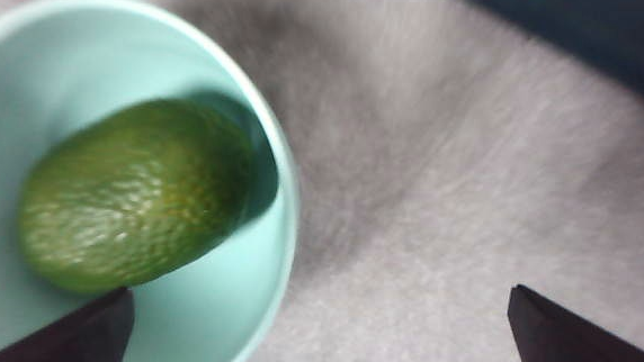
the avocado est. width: 0.050 metres.
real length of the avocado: 0.073 metres.
